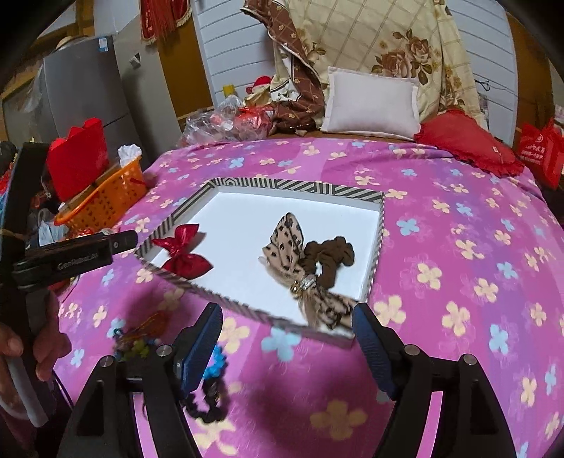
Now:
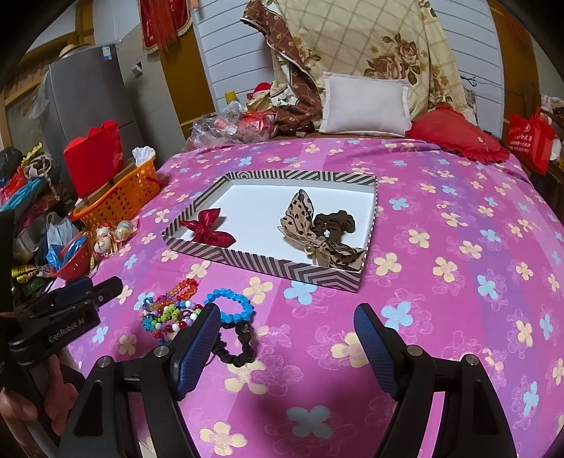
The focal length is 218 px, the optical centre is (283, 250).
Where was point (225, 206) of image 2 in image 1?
[205, 220]
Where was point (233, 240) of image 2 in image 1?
[210, 267]
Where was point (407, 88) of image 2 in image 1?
[417, 87]
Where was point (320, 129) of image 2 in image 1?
[321, 128]
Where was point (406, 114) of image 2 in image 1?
[415, 115]
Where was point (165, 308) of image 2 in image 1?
[135, 343]
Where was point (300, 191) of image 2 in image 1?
[288, 214]
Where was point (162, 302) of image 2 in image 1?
[132, 335]
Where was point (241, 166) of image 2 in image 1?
[231, 168]
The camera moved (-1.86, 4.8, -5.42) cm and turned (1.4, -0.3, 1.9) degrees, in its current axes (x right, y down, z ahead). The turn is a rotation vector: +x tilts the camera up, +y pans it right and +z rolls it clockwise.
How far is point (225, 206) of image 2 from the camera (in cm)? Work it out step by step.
Match in image 1: (205, 220)
Lens distortion: small
Corrected for the turn = (205, 220) rotated by (-1.4, 0.3, -1.9) degrees = (206, 228)
Disparity in y = 228 - 206 = 22 px
Pixels from centre = 228 - 250 = -22 px
Depth = (focal length · move down - pixels from centre · move ahead) / disparity = (218 · 4.8 - (-22) · (-5.42)) / 22 = (1046.4 - 119.24) / 22 = 927.16 / 22 = 42.1 cm
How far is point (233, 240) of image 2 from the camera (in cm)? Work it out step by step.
Match in image 1: (210, 267)
Lens distortion: small
Corrected for the turn = (210, 267) rotated by (-1.4, 0.3, -1.9) degrees = (212, 275)
Disparity in y = 275 - 240 = 35 px
Pixels from centre = 275 - 250 = 25 px
Depth = (focal length · move down - pixels from centre · move ahead) / disparity = (218 · 4.8 - 25 · (-5.42)) / 35 = (1046.4 - (-135.5)) / 35 = 1181.9 / 35 = 33.8 cm
